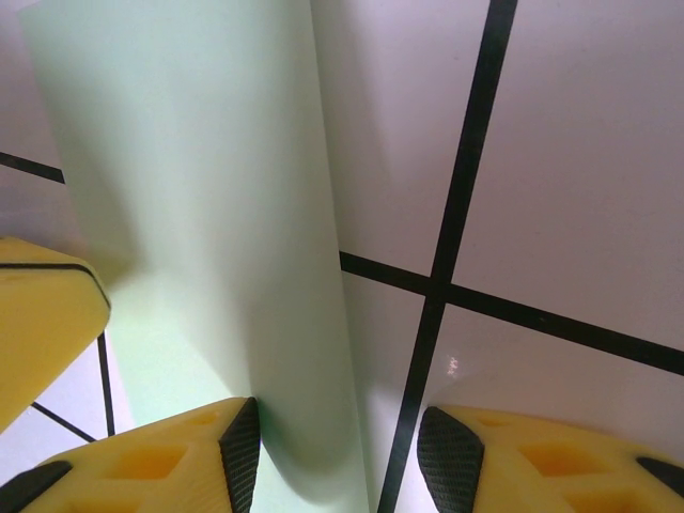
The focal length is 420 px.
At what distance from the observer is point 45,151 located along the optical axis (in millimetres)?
106

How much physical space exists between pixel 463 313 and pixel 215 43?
64mm

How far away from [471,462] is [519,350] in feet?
0.07

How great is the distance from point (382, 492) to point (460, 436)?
0.105ft

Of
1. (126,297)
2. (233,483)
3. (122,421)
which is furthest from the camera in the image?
(122,421)

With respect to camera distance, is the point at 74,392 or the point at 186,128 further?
the point at 74,392

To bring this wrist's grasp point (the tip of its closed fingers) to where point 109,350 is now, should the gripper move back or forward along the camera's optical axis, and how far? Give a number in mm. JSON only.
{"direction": "forward", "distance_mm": 30}

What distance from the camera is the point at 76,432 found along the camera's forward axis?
154 millimetres

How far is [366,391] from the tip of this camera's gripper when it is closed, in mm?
11

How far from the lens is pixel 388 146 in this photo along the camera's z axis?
0.223 ft

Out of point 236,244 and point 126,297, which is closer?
point 236,244

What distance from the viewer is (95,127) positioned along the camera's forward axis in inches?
3.74

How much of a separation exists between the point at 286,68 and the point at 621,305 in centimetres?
6.4

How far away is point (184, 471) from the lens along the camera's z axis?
62 millimetres

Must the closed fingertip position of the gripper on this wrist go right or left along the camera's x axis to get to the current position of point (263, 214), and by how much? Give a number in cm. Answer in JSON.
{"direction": "left", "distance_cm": 1.7}

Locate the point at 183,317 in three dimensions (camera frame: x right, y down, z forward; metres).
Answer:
(-0.039, 0.014, 0.103)

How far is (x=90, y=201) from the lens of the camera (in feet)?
0.34

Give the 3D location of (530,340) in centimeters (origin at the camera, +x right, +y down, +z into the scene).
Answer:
(3.1, 1.3, 6.8)

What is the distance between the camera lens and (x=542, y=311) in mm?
66

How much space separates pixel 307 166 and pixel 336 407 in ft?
0.17

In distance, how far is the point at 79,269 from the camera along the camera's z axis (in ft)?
0.32

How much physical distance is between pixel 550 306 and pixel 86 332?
0.315ft

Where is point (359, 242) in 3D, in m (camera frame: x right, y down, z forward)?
(0.003, -0.003, 0.076)

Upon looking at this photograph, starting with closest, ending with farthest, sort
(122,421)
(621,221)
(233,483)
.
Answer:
1. (621,221)
2. (233,483)
3. (122,421)

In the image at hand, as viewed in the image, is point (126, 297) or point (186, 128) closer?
point (186, 128)

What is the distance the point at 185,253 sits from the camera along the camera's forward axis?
3.74 inches

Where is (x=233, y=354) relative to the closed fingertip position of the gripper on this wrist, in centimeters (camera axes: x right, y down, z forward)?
(-2.7, -1.3, 0.6)
